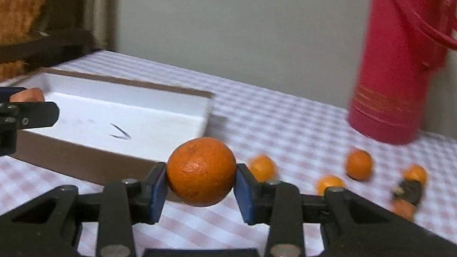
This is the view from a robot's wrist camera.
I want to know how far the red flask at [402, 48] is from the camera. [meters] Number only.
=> 0.373
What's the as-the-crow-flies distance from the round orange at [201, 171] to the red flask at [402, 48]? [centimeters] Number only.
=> 42.0
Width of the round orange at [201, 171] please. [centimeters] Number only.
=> 3.2
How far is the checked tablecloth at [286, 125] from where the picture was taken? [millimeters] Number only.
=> 467
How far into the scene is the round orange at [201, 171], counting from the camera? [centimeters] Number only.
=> 12.5
